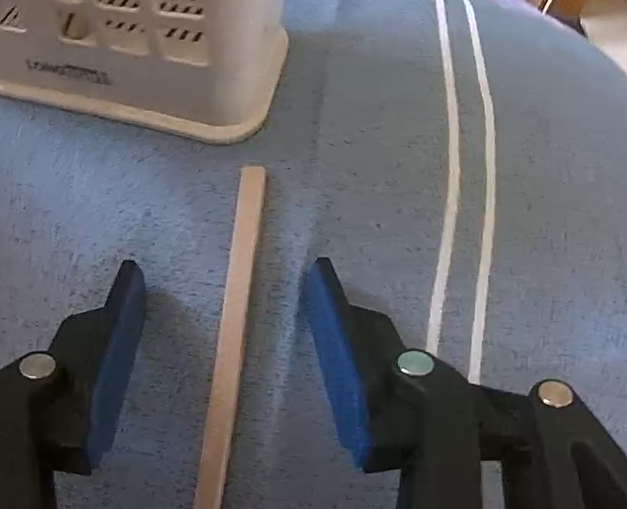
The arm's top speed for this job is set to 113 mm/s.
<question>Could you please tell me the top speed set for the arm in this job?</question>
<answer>113 mm/s</answer>
<question>depth of the pale wooden chopstick near x=229, y=350
Tell me briefly.</question>
<answer>About 122mm.</answer>
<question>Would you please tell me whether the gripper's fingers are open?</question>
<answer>Yes, the gripper's fingers are open.</answer>
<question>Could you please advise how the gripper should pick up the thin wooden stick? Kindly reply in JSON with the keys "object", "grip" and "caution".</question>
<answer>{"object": "thin wooden stick", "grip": "close gently across its narrow sides near the middle", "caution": "avoid squeezing hard or bending it, as it could snap"}</answer>
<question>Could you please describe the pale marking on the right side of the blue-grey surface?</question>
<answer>Two pale, roughly parallel stripes</answer>
<question>Could you estimate how far the spot at pixel x=575, y=212 is from the camera? Tell me briefly.</question>
<answer>161mm.</answer>
